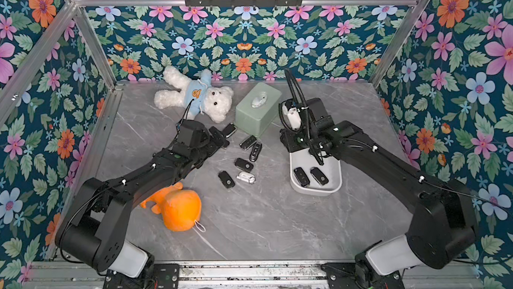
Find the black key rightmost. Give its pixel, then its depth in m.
(317, 174), 0.937 m
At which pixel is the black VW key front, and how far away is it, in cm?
(227, 182), 91.9 cm
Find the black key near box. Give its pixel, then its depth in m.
(303, 179), 0.921 m
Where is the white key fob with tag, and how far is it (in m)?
(250, 178), 0.931 m
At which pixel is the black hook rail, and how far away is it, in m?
(256, 2), 0.933 m
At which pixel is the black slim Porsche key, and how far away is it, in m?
(256, 148), 0.996 m
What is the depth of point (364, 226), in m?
0.846
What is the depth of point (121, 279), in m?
0.748
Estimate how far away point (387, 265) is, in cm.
59.7
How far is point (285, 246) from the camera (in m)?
0.809
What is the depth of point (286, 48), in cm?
113.6
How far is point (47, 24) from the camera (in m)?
0.849
